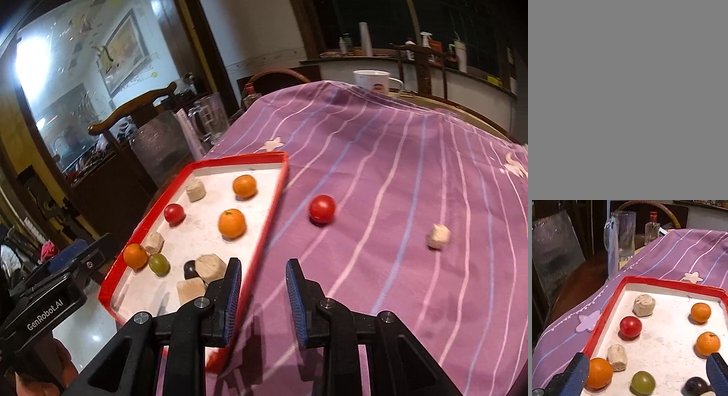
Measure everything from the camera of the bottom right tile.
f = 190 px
Between the wooden chair located at (542, 228) and the red tomato located at (630, 326), the one that lies farther from the camera is the wooden chair.
For the red tomato located at (630, 326), the width is 31 mm.
The Euclidean distance from the dark grape located at (694, 386) to the wooden chair located at (542, 228) measures 601 mm.
